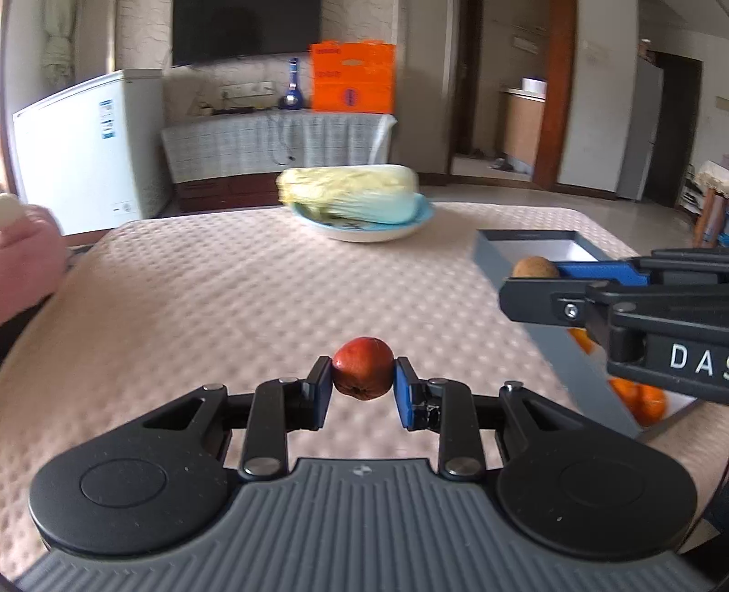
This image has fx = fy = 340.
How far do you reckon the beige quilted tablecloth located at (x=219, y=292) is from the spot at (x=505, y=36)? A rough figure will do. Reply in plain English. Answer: The spot at (x=505, y=36) lies at a distance from the beige quilted tablecloth located at (x=219, y=292) of about 388 centimeters.
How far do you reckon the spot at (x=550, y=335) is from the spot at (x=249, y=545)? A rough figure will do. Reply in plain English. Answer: The spot at (x=249, y=545) lies at a distance from the spot at (x=550, y=335) of about 29 centimeters.
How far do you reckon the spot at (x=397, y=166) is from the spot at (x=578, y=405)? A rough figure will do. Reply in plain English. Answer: The spot at (x=578, y=405) lies at a distance from the spot at (x=397, y=166) of about 38 centimeters.
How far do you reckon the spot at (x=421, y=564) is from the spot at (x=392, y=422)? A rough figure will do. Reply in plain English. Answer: The spot at (x=392, y=422) lies at a distance from the spot at (x=421, y=564) of about 20 centimeters.
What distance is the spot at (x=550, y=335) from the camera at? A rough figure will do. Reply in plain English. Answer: Measured from the camera, the spot at (x=550, y=335) is 26 centimeters away.
